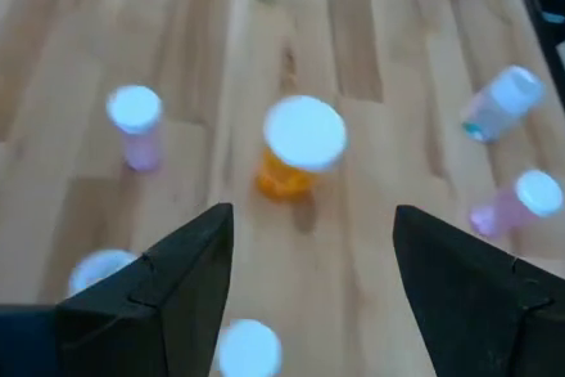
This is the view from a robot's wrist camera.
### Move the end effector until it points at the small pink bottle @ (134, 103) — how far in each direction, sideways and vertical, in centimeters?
left: 9.1 centimetres; up: 0.4 centimetres

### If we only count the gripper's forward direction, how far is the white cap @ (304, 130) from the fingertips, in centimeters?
12.7 centimetres

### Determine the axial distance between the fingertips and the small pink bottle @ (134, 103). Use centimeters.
12.3 centimetres

